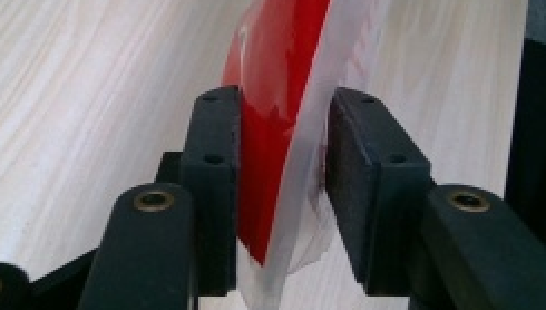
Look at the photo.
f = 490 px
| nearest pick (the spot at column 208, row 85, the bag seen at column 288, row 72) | bag seen at column 288, row 72 |
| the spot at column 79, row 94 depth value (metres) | 0.261 |
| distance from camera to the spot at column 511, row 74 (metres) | 0.306 |
